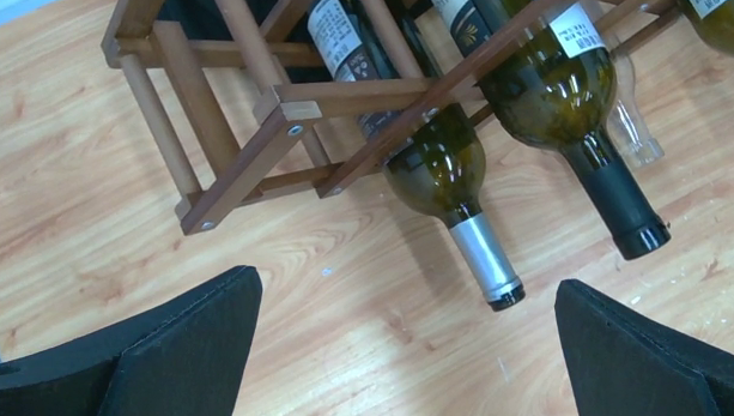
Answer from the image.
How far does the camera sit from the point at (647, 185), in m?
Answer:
From the viewpoint of this photo, the point at (647, 185) is 0.448 meters away.
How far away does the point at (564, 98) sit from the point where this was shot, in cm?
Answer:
The z-distance from the camera to the point at (564, 98) is 28.3 centimeters.
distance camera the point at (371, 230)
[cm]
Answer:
Looking through the camera, the point at (371, 230) is about 46.1 centimeters away.
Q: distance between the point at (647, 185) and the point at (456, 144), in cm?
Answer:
From the point at (647, 185) to the point at (456, 144) it is 21.0 centimeters.
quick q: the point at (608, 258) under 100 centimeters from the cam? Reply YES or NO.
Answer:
YES
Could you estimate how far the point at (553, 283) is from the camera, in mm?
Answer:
The point at (553, 283) has a depth from the camera of 441 millimeters.
